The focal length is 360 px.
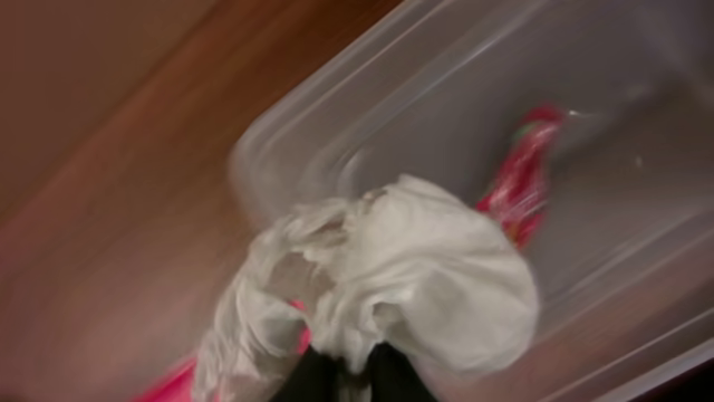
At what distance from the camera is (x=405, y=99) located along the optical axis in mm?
256

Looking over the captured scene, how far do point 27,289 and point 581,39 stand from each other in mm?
497

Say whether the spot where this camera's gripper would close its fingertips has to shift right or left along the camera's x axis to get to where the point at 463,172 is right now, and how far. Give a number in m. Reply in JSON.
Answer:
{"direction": "right", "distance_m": 0.077}

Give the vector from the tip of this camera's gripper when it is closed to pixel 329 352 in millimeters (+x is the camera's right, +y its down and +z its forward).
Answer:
(-5, -4, -21)

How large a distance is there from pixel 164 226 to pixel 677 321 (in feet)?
1.232

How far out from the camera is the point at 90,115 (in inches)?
11.99

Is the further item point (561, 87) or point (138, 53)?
point (138, 53)

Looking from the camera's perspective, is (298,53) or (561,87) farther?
(298,53)

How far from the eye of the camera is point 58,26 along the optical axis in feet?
0.781

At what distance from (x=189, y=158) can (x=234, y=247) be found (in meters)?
0.084

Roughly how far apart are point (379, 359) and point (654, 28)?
0.286 metres

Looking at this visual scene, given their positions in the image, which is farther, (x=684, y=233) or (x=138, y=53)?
(x=138, y=53)

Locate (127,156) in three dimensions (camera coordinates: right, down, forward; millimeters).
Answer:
(-195, -37, 311)

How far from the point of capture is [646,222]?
0.230 m

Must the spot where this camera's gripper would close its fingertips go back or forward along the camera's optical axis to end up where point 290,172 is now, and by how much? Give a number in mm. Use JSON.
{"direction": "forward", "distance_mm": 155}

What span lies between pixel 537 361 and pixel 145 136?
0.349 metres

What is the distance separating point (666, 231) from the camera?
0.746 ft

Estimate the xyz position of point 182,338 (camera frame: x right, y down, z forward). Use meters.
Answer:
(-0.141, 0.114, 0.295)

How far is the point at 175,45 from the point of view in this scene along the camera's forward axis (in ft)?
0.987

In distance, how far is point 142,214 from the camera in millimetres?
306

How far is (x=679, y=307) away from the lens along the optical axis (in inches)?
8.95

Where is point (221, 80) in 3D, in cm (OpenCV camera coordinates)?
(-10.8, -9.7, 29.6)

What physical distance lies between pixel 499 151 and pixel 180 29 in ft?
0.875

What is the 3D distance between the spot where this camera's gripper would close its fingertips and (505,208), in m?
0.175

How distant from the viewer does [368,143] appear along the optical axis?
0.265 metres
